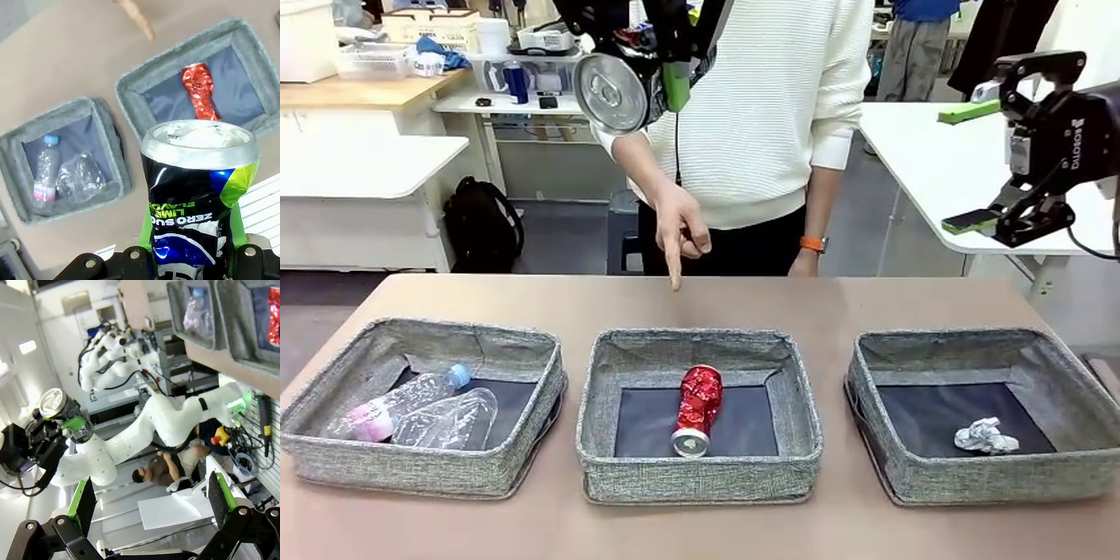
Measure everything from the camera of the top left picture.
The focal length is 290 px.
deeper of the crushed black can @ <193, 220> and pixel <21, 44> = pixel <21, 44>
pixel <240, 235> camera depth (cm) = 10.9
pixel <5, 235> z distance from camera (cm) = 179.3
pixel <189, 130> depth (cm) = 12.0
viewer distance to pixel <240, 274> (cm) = 8.9
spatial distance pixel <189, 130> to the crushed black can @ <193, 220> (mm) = 38
